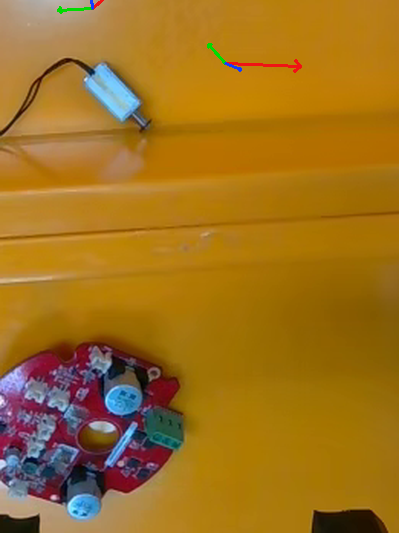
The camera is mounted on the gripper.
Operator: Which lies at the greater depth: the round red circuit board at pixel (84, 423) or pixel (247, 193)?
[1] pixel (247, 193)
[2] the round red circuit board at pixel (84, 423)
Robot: [2]
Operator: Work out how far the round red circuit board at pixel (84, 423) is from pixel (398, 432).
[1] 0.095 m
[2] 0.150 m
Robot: [2]
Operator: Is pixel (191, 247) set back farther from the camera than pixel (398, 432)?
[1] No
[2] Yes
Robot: [1]
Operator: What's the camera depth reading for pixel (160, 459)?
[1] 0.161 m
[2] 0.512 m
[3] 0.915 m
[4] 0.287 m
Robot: [4]
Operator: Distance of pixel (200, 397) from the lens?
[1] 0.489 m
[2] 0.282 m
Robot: [2]
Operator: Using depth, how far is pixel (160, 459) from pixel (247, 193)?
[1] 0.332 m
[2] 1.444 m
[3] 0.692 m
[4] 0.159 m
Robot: [4]
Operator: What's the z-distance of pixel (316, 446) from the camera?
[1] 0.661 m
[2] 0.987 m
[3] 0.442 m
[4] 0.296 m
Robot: [4]
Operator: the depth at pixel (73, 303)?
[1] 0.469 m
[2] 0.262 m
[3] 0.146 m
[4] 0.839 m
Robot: [2]
